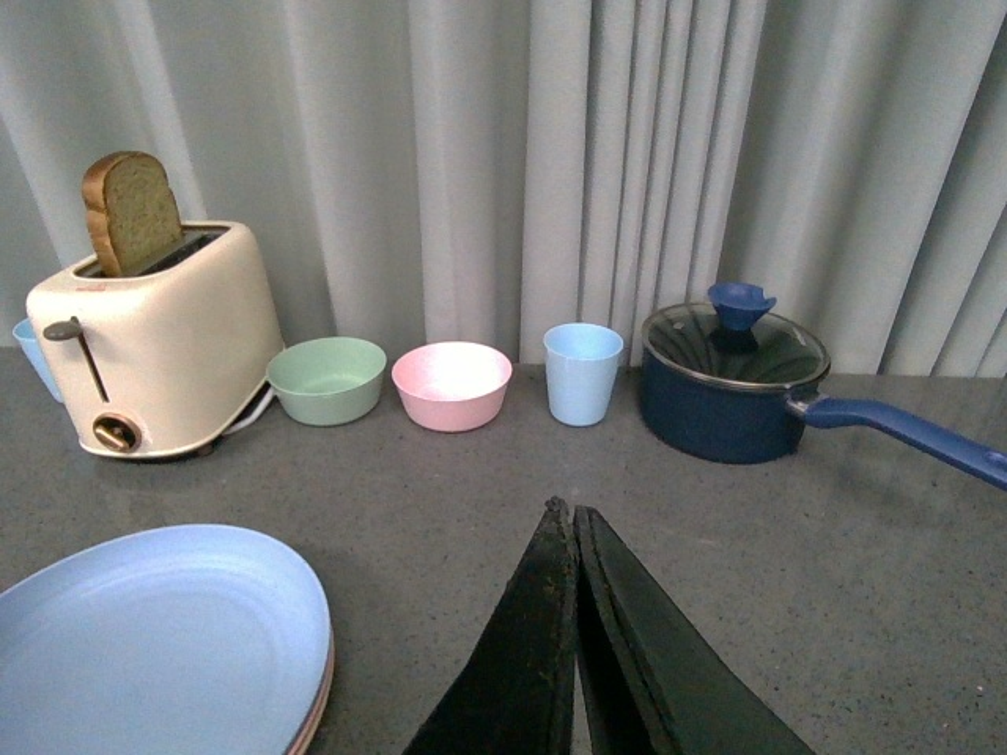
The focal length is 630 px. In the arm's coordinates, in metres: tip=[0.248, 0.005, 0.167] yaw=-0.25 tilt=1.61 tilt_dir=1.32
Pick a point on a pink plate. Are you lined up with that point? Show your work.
Pink plate: pixel (318, 692)
Going straight down, the gripper lands: below the picture
Error right in the picture ~ -0.112 m
Error up in the picture ~ 0.134 m
Picture right, in the arm's axes = (cos(yaw), sin(yaw)) = (cos(-0.25), sin(-0.25)) = (0.969, -0.247)
Picture up, in the arm's axes = (-sin(yaw), cos(yaw)) = (0.247, 0.969)
Move = error right * picture right + error up * picture up = -0.112 * (0.969, -0.247) + 0.134 * (0.247, 0.969) = (-0.075, 0.158) m
New position = tip + move = (0.248, 0.005) + (-0.075, 0.158) = (0.173, 0.163) m
Length of the move = sqrt((-0.075)**2 + 0.158**2) = 0.175 m
Lined up (within 0.02 m)? 0.175 >= 0.02, so no
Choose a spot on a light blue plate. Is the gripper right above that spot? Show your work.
Light blue plate: pixel (150, 637)
Going straight down, the gripper lands: below the picture
Error right in the picture ~ -0.233 m
Error up in the picture ~ 0.185 m
Picture right, in the arm's axes = (cos(yaw), sin(yaw)) = (cos(-0.25), sin(-0.25)) = (0.969, -0.247)
Picture up, in the arm's axes = (-sin(yaw), cos(yaw)) = (0.247, 0.969)
Move = error right * picture right + error up * picture up = -0.233 * (0.969, -0.247) + 0.185 * (0.247, 0.969) = (-0.180, 0.237) m
New position = tip + move = (0.248, 0.005) + (-0.180, 0.237) = (0.068, 0.242) m
Length of the move = sqrt((-0.180)**2 + 0.237**2) = 0.298 m
Lined up (within 0.02 m)? 0.298 >= 0.02, so no
